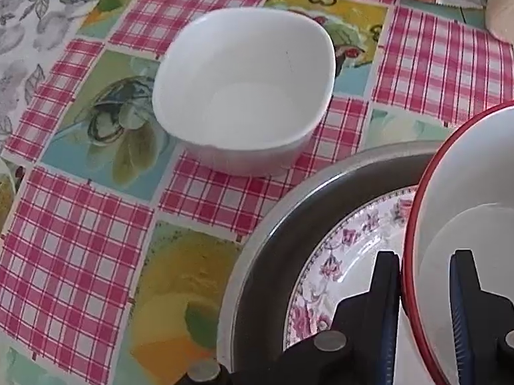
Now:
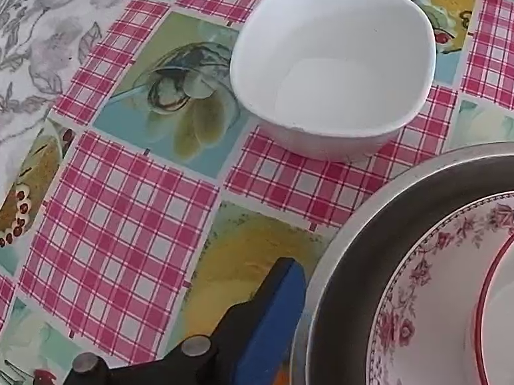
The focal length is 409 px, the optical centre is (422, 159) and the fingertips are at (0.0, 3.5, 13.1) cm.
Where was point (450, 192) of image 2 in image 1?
[355, 193]
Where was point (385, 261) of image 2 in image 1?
[295, 261]
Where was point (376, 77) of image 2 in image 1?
[282, 95]
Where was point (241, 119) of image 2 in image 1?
[171, 145]
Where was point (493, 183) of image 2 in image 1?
[395, 181]
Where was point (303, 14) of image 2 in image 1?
[216, 44]
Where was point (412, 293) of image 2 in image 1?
[325, 288]
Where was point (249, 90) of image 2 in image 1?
[171, 117]
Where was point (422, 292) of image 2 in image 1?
[335, 287]
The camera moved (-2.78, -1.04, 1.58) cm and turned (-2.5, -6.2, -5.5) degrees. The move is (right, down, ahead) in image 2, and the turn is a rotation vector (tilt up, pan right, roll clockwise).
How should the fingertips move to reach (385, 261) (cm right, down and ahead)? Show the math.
Match in image 1: (295, 261)
Lens distortion: too large to triangulate
Depth by eye ≈ 17.5 cm
Right of the camera = (x - centre x) × depth / focal length = (385 - 422) × 17.5 / 409 = -1.6 cm
Down from the camera = (y - centre y) × depth / focal length = (261 - 159) × 17.5 / 409 = 4.4 cm
From the fingertips = (right, down, depth) - fingertips = (-1.6, 4.4, 17.5) - (0.0, 3.5, 13.1) = (-1.6, 0.9, 4.4) cm
Between the fingers? no
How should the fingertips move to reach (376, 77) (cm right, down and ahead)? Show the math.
Match in image 1: (282, 95)
Lens distortion: too large to triangulate
Depth by eye ≈ 27.3 cm
Right of the camera = (x - centre x) × depth / focal length = (376 - 422) × 27.3 / 409 = -3.1 cm
Down from the camera = (y - centre y) × depth / focal length = (77 - 159) × 27.3 / 409 = -5.5 cm
From the fingertips = (right, down, depth) - fingertips = (-3.1, -5.5, 27.3) - (0.0, 3.5, 13.1) = (-3.1, -9.0, 14.2) cm
Between the fingers? no
